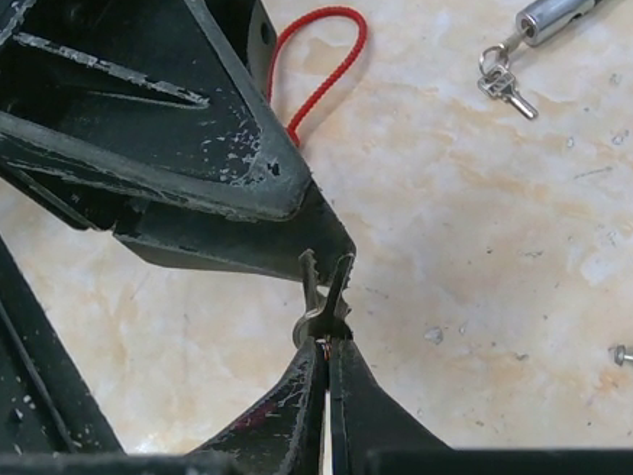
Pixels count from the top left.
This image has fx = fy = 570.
Query: Can you see whether the spot at pixel <575, 102> or the spot at pixel <68, 144> is farther from the camera?
Options: the spot at pixel <68, 144> | the spot at pixel <575, 102>
Result: the spot at pixel <575, 102>
Query: depth from camera for the spot at pixel <491, 135>
Options: 32 cm | 16 cm | 8 cm
Result: 32 cm
Query: How far would I have to move to get from the spot at pixel <575, 102> to the spot at pixel <490, 383> in a straight line?
Options: 17 cm | 10 cm | 28 cm | 6 cm
Result: 17 cm
Query: Assess if the spot at pixel <493, 445> is at a larger distance from the camera than the spot at pixel <433, 257>.
Options: No | Yes
Result: No
Query: Determine whether the spot at pixel <490, 383> is located at a distance greater than 50 cm from the camera.
Options: No | Yes
Result: No
